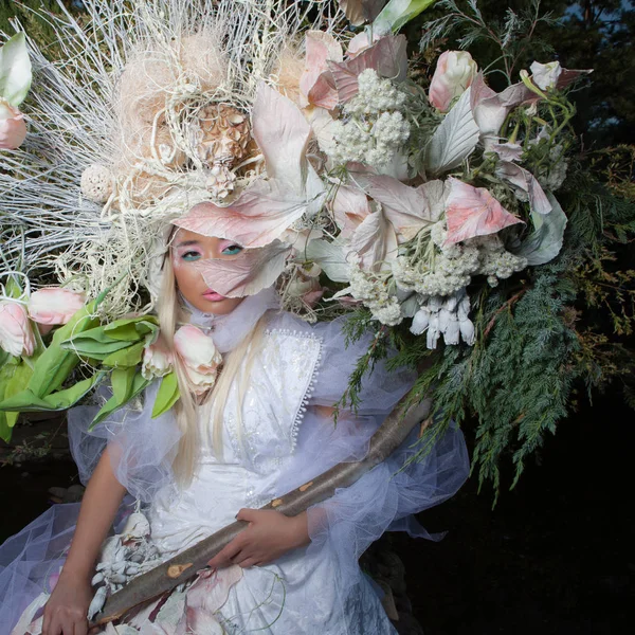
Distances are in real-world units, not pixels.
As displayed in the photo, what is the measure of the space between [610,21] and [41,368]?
199cm

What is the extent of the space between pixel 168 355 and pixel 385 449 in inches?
15.3

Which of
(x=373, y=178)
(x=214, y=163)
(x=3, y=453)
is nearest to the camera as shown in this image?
(x=373, y=178)

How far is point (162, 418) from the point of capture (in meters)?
1.18

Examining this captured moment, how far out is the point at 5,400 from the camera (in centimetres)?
113

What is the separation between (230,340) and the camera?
3.95 feet

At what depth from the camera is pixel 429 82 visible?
122 cm

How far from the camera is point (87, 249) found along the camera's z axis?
4.00ft

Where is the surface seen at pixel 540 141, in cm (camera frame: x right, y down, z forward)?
(26, -21, 82)

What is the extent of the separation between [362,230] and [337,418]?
1.29ft

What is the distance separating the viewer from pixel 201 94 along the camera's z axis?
1123mm

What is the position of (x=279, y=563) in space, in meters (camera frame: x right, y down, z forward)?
(-0.06, 0.41, 1.17)

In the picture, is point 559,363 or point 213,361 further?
point 213,361

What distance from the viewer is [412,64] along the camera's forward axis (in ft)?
3.85

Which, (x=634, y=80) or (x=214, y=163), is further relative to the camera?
(x=634, y=80)

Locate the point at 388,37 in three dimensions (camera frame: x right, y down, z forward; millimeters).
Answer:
(84, -328, 825)

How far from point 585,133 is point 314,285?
44.9 inches

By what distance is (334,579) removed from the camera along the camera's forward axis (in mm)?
1170

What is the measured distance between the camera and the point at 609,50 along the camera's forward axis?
7.04 feet

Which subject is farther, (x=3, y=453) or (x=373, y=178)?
(x=3, y=453)

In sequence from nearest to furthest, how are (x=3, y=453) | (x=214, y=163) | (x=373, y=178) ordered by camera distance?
(x=373, y=178) < (x=214, y=163) < (x=3, y=453)

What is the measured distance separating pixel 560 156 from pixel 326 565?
750 millimetres

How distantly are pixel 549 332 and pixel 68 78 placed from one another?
89 centimetres
